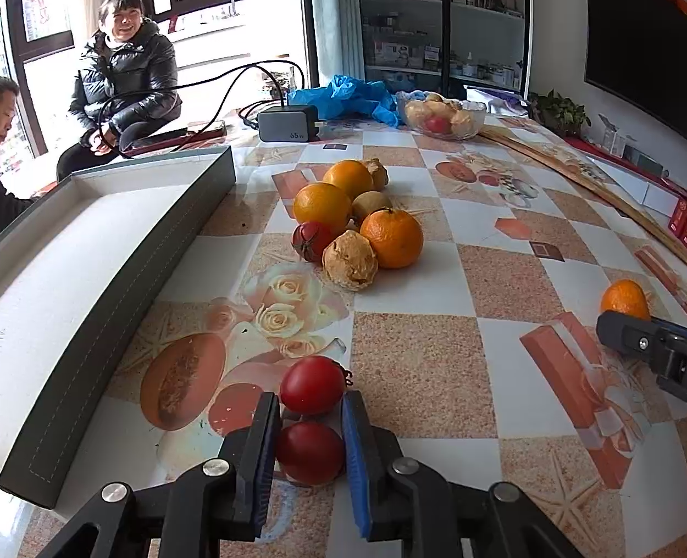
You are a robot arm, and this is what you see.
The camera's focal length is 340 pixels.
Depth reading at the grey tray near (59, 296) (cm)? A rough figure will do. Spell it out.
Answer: seventeen centimetres
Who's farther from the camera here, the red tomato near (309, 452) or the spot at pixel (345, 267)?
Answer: the spot at pixel (345, 267)
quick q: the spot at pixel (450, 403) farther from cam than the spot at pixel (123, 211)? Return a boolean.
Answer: false
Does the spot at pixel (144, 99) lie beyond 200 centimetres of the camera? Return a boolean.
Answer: false
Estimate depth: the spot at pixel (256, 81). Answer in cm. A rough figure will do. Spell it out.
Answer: one hundred seventeen centimetres
